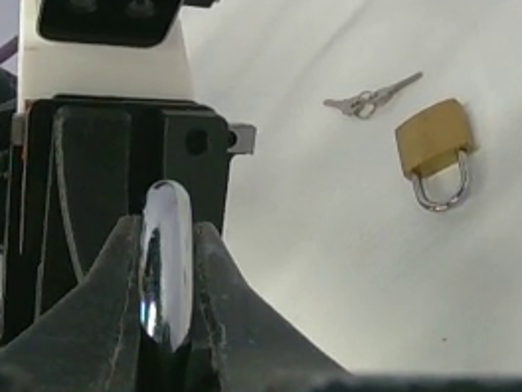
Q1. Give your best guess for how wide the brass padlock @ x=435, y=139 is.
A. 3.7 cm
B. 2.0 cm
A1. A

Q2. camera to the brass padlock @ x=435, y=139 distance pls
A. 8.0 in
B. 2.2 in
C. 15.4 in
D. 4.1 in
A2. C

